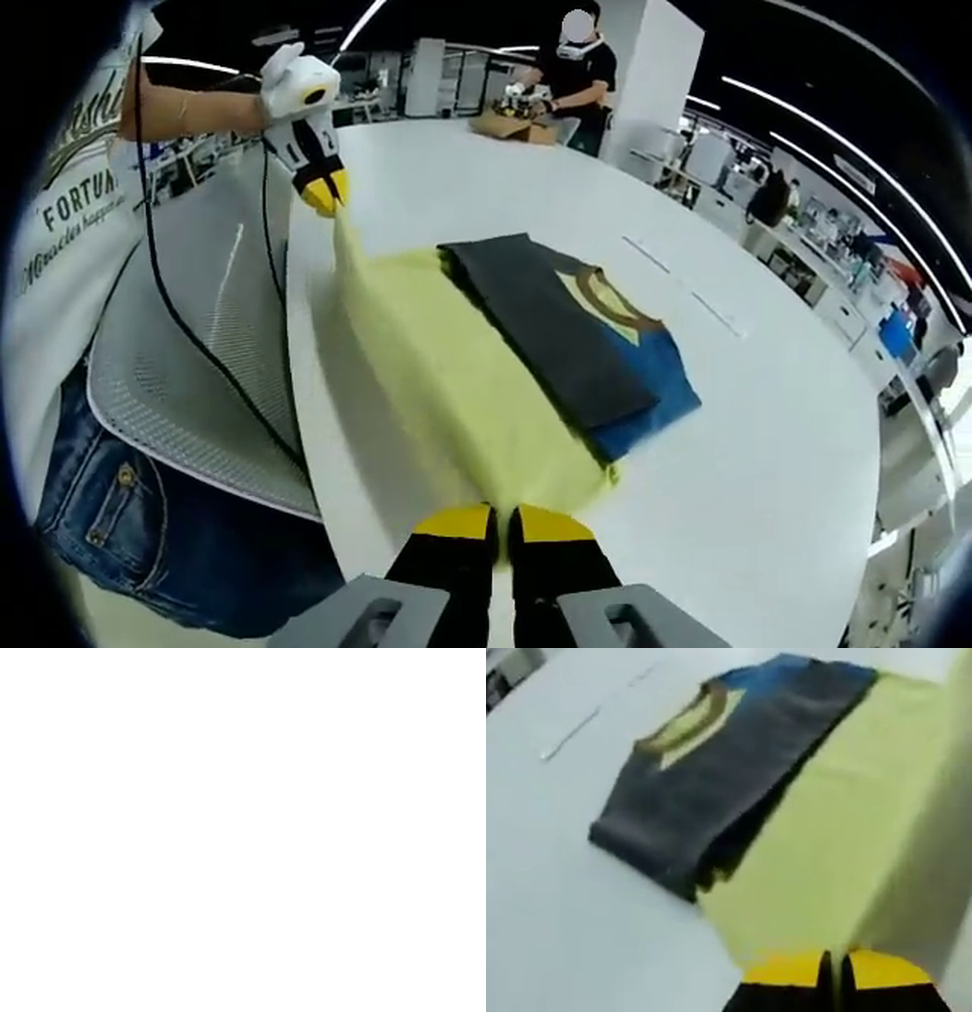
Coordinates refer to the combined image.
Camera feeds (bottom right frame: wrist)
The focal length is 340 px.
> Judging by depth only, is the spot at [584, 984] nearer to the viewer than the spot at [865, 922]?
No.
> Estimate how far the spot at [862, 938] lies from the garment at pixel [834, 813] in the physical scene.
0.163 metres.
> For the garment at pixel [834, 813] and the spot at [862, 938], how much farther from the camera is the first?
0.149 metres.
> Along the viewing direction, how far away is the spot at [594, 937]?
0.274 metres.
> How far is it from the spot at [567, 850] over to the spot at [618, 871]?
0.084 metres.
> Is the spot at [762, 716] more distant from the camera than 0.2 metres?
Yes.
